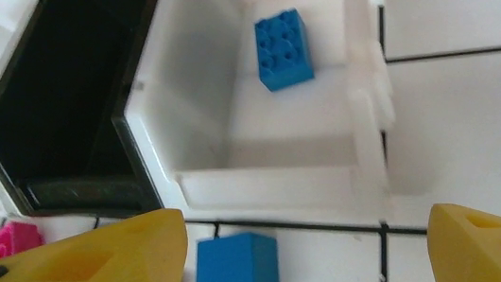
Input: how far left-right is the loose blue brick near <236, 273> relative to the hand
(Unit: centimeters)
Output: Probably 3.1 centimetres left.
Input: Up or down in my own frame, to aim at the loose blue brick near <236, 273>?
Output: I'd say down.
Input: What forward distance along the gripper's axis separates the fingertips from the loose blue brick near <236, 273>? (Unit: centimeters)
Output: 5.1 centimetres or so.
